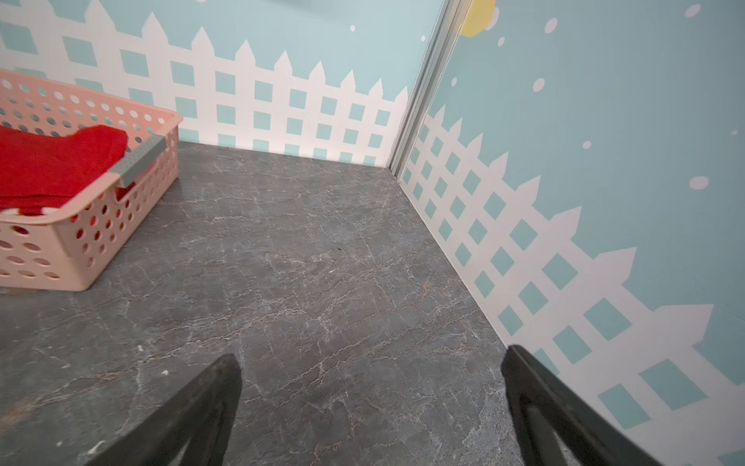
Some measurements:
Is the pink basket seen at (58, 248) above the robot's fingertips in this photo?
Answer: yes
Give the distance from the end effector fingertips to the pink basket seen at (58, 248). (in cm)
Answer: 25.2
